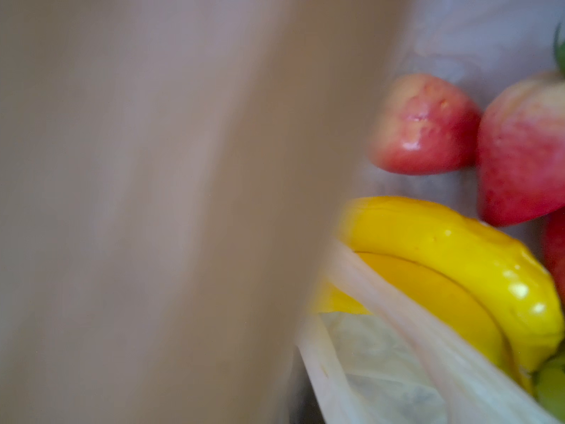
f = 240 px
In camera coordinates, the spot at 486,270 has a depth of 11 centimeters.
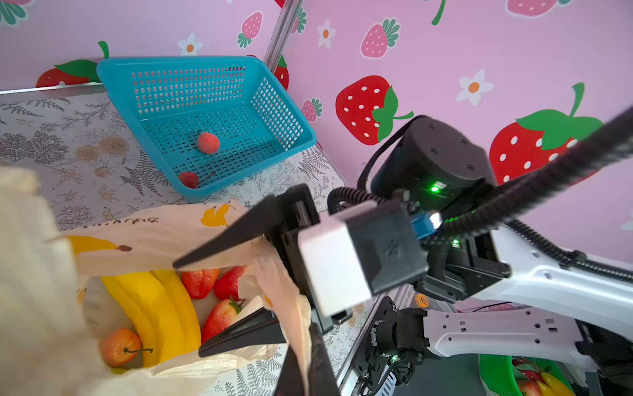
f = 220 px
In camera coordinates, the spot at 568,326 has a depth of 28 centimeters.
